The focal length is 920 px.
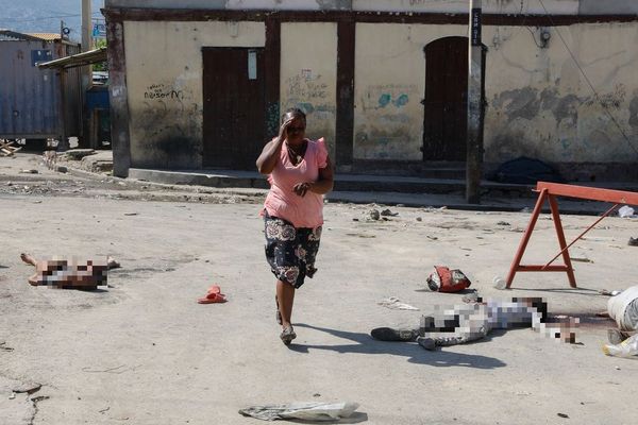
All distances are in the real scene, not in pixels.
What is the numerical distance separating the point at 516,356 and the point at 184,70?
44.8 feet

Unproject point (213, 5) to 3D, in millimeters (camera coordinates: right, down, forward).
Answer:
(-2104, -4112, 18250)

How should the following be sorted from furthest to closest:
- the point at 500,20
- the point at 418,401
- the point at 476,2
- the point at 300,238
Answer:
1. the point at 500,20
2. the point at 476,2
3. the point at 300,238
4. the point at 418,401

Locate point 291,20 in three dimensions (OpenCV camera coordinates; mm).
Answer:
(-538, -3806, 18203)

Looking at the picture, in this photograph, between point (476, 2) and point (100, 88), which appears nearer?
point (476, 2)

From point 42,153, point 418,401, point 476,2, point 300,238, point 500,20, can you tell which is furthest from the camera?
point 42,153

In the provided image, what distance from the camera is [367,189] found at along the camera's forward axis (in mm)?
17375

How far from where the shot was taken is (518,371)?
5.81 m

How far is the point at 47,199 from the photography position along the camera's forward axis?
14680 millimetres

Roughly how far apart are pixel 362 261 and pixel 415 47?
30.7 ft

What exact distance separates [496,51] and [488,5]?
90cm

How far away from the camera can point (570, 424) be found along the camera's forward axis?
485cm

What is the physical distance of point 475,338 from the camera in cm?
657

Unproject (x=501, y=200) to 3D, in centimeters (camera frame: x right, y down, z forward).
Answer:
(336, -23, 1689)

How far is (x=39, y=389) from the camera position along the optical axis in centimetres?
507

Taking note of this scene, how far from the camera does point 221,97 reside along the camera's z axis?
61.5ft

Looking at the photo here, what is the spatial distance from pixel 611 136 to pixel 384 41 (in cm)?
492

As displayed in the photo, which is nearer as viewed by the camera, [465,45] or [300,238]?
[300,238]

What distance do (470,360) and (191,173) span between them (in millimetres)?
12561

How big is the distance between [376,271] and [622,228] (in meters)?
5.82

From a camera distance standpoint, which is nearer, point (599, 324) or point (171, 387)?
point (171, 387)

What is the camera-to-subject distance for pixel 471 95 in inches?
619

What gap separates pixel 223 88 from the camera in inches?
736
